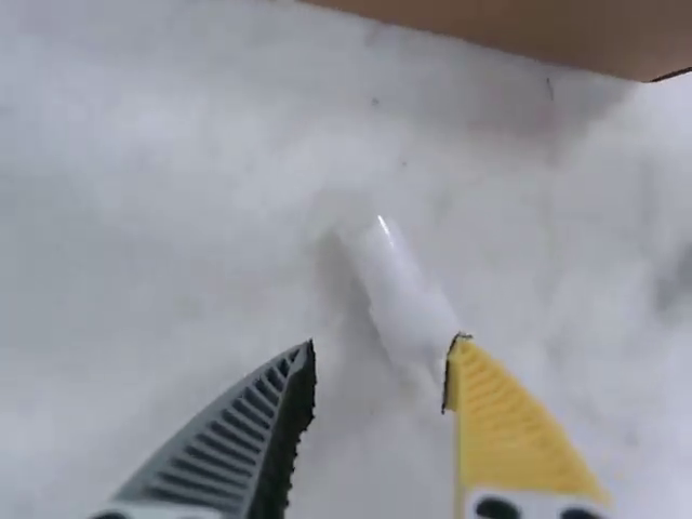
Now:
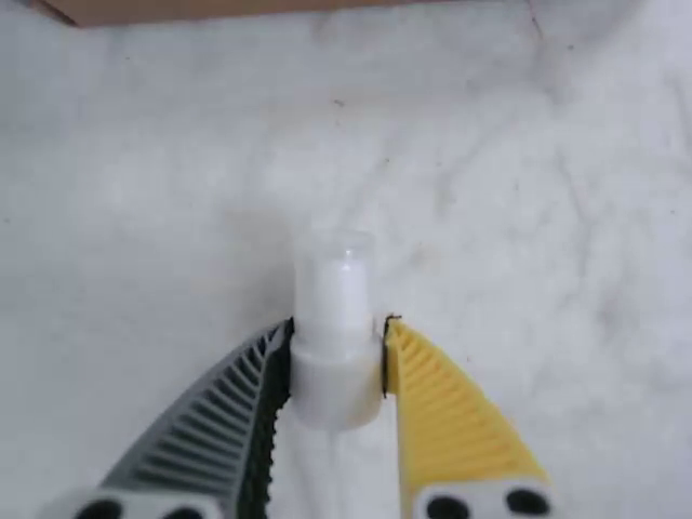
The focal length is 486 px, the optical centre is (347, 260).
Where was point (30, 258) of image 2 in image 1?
[18, 157]
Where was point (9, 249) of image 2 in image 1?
out of view
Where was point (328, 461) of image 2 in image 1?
hidden
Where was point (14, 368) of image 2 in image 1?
out of view
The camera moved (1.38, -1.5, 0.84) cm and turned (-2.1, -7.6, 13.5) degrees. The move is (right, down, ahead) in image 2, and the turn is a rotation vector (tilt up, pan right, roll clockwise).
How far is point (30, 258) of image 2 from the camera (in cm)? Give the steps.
Match in image 1: (18, 157)
Lens distortion: small
Without the rotation = (18, 157) rotated by (2.1, 7.6, -13.5) degrees = (88, 214)
Shift in x = 88 - 30 = 58 px
Pixels from centre = 88 - 347 = -259 px
Depth = (focal length × move right - pixels from centre × move ahead) / shift = (486 × 1.38 - (-259) × 0.84) / 58 = (670.68 - (-217.56)) / 58 = 888.24 / 58 = 15.3 cm
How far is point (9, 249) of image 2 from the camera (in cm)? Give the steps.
Match in image 1: out of view, so can't triangulate
Depth by eye ≈ 15.7 cm
